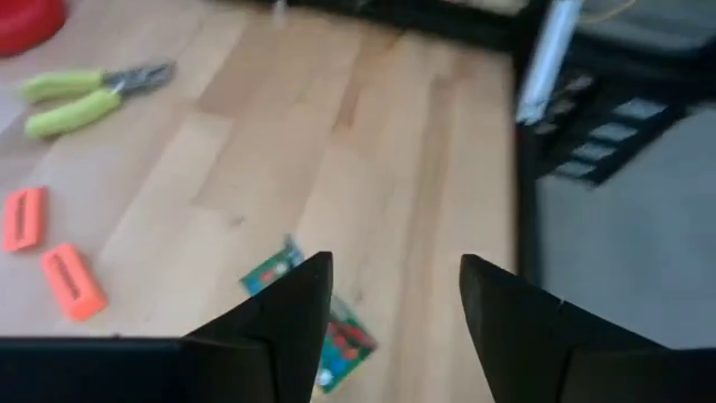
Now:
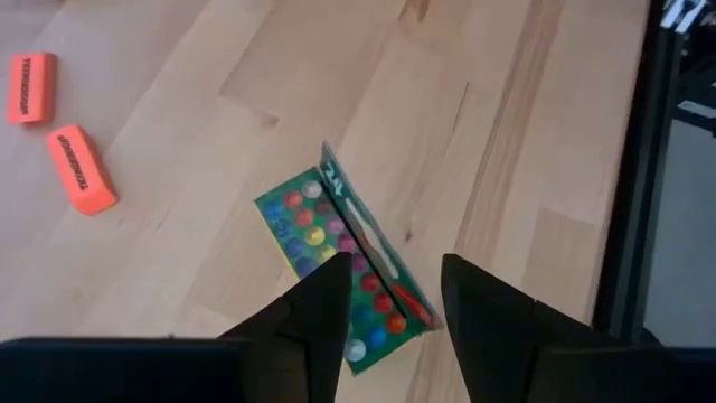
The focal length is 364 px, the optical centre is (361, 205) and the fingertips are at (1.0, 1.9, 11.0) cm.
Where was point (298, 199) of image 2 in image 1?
[270, 276]
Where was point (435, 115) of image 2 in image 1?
[369, 204]
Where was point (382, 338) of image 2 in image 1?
[342, 364]
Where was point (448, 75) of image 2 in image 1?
[374, 171]
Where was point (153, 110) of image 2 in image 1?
[136, 223]
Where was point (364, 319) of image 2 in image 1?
[327, 353]
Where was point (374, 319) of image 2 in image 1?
[334, 352]
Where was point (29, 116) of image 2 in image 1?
[26, 241]
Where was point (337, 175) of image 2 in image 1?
[296, 253]
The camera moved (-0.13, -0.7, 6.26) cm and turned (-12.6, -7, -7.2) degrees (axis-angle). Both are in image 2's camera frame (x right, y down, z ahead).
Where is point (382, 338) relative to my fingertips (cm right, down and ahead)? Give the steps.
Same point in image 1: (342, 364)
Lens distortion: small
Corrected for the turn = (342, 364) rotated by (12.6, 7, 7.2) degrees = (373, 275)
Shift in y = 275 - 338 = -63 px
Pixels from centre = 275 - 205 = 70 px
Depth = (focal length · move down - pixels from centre · move ahead) / shift = (364 · (-0.7) - 70 · 6.26) / (-63) = (-254.8 - 438.2) / (-63) = -693 / (-63) = 11.0 cm
Right of the camera = (x - centre x) · depth / focal length = (382 - 361) · 11.0 / 364 = 0.6 cm
Down from the camera = (y - centre y) · depth / focal length = (338 - 205) · 11.0 / 364 = 4.0 cm
From the fingertips = (right, down, depth) - fingertips = (0.6, 4.0, 11.0) - (1.0, 1.9, 11.0) = (-0.4, 2.1, 0.0) cm
Is that point where the fingertips would close? no
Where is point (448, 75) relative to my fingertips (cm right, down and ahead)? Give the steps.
Same point in image 1: (374, 171)
Lens distortion: small
Corrected for the turn = (374, 171) rotated by (12.6, 7, 7.2) degrees = (430, 91)
Shift in x = 430 - 448 = -18 px
Pixels from centre = 430 - 361 = 69 px
Depth = (focal length · move right - pixels from centre · move ahead) / shift = (364 · (-0.13) - 69 · 6.26) / (-18) = (-47.32 - 431.94) / (-18) = -479.26 / (-18) = 26.6 cm
Right of the camera = (x - centre x) · depth / focal length = (448 - 361) · 26.6 / 364 = 6.4 cm
Down from the camera = (y - centre y) · depth / focal length = (75 - 205) · 26.6 / 364 = -9.5 cm
From the fingertips = (right, down, depth) - fingertips = (6.4, -9.5, 26.6) - (1.0, 1.9, 11.0) = (5.4, -11.4, 15.6) cm
Is that point where the fingertips would close? no
